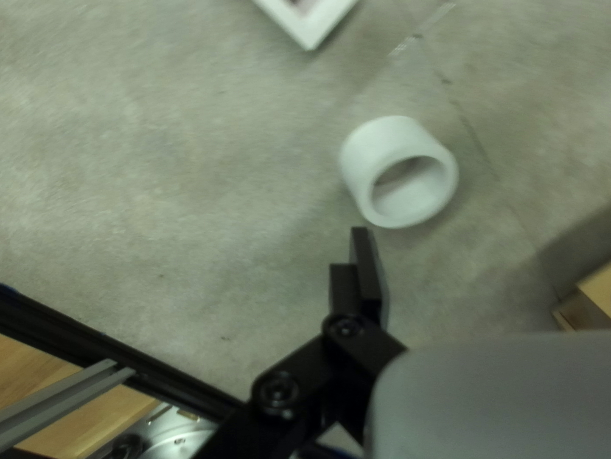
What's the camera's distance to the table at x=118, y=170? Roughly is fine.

27 centimeters

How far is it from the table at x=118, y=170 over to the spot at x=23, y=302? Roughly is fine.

12 centimeters

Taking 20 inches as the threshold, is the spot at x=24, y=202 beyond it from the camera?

no

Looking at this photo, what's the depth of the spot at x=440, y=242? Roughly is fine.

38 centimeters

